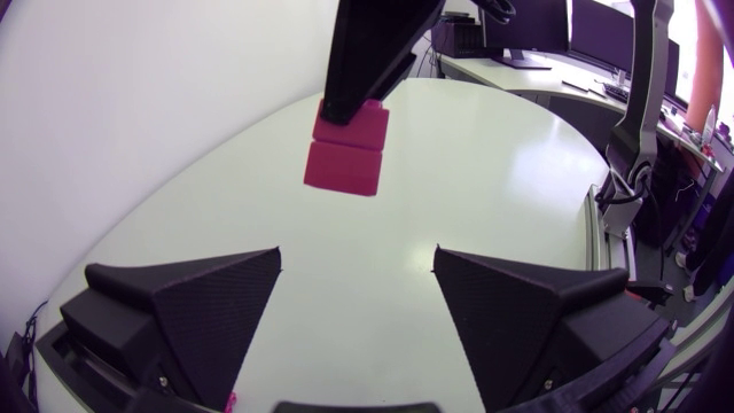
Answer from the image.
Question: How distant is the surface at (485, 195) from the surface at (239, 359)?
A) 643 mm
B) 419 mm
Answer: B) 419 mm

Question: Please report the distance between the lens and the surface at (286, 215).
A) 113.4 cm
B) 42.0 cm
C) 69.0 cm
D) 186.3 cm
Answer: B) 42.0 cm

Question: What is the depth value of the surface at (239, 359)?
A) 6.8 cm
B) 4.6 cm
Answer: A) 6.8 cm

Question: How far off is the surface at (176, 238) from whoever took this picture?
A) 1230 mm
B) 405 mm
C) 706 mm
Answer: B) 405 mm

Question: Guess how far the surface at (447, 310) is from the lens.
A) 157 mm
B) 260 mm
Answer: B) 260 mm

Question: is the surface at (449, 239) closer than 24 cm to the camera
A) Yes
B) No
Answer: B) No

